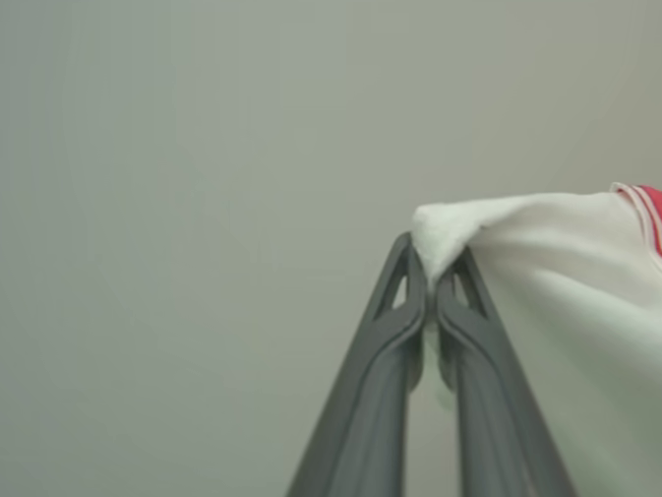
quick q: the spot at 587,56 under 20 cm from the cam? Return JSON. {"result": false}
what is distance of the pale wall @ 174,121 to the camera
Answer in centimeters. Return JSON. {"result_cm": 35.9}
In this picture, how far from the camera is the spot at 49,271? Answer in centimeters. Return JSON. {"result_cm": 35.6}
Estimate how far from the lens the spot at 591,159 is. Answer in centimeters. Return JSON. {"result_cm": 32.7}
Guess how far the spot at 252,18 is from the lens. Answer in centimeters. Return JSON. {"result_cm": 35.9}
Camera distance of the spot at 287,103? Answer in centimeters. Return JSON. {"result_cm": 33.6}
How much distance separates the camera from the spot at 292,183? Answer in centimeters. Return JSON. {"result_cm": 33.7}
